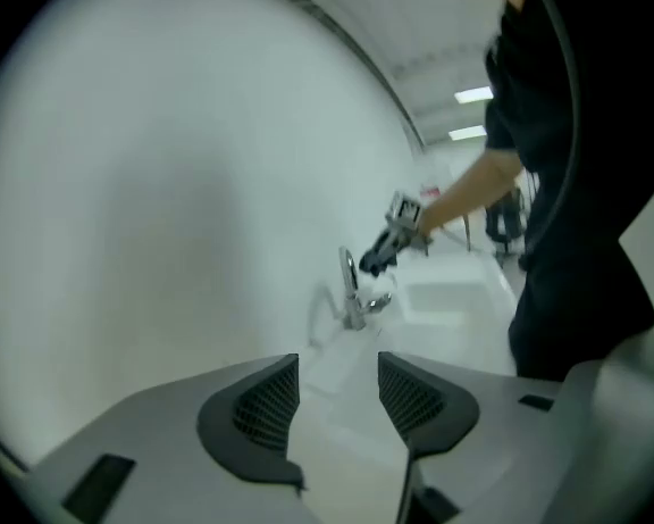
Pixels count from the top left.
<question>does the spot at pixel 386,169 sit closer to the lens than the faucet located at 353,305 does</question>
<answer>no</answer>
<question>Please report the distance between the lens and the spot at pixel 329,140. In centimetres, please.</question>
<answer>It's 59.6 cm away.</answer>
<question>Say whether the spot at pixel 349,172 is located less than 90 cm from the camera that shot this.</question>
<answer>yes</answer>
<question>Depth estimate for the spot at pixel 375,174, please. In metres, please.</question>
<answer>0.916 m from the camera.</answer>
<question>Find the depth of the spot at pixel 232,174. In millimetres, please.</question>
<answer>313 mm, roughly.</answer>
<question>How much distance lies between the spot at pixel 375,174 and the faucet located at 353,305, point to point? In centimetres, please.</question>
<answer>Approximately 80.0 cm.</answer>
